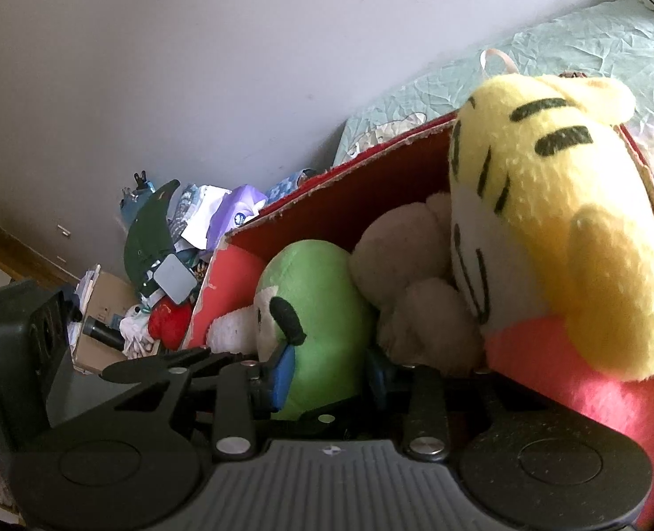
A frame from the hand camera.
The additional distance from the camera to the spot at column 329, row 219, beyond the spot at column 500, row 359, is 0.144m.
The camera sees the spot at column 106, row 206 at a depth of 0.973m.
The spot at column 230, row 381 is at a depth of 0.083m.
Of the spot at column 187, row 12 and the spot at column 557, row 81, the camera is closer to the spot at column 557, row 81.
